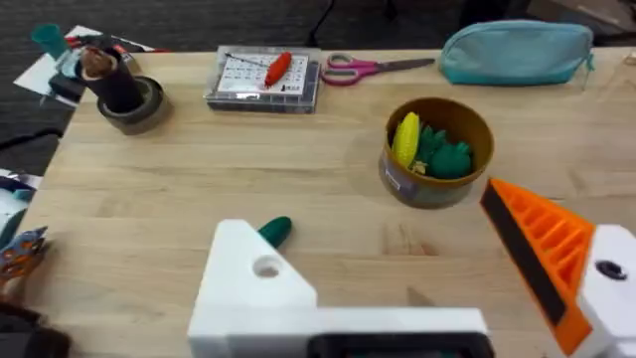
Operator: Work out how far the bucket near (437, 148) is from the camera's viewpoint. In metres, please. A rough figure will do.
Robot: 0.52 m or so.
Operator: From the camera, how far is the vegetable near (274, 232)? In metres, please. A rough figure will do.
Robot: About 0.50 m from the camera.
Operator: Given the surface at (355, 14) and the surface at (601, 78), return the one farther from the camera.
Robot: The surface at (355, 14) is further away.
Operator: am i right that the surface at (461, 265) is further from camera than the surface at (170, 187)
True or false?
Robot: False.
Operator: Say how far the vegetable near (274, 232) is from the surface at (601, 78). In metres, please. A rough figure will do.
Robot: 0.65 m
Operator: What's the distance from my viewpoint to the surface at (129, 144)? In metres, please. A rough figure will do.
Robot: 0.65 m from the camera.
Operator: For this image, determine the depth of the holder near (121, 94). In metres, please. A rough figure will do.
Robot: That's 0.63 m.
